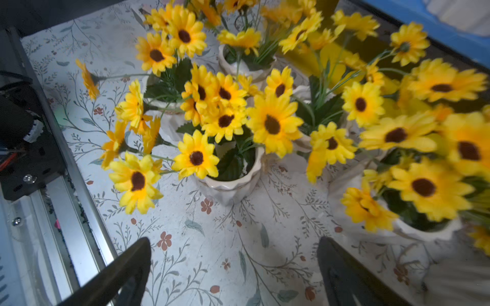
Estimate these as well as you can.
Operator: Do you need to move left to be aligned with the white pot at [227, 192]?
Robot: yes
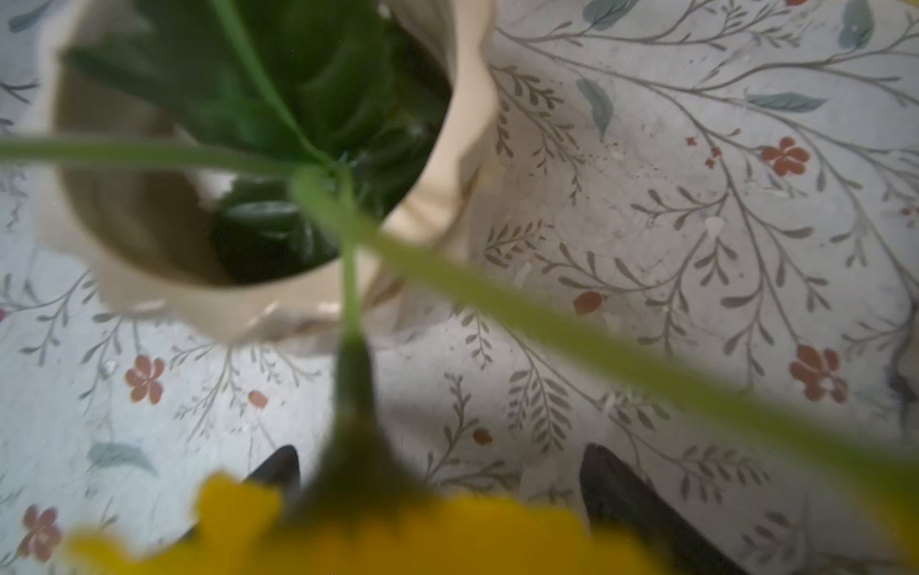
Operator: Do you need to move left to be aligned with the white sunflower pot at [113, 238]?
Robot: yes
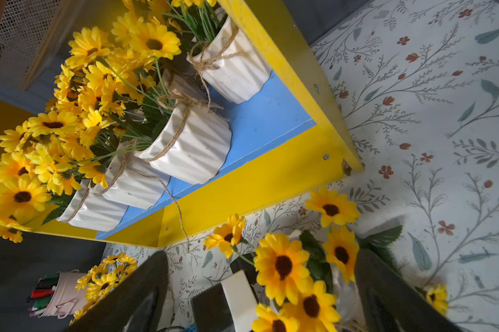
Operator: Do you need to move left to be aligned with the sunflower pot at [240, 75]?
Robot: yes
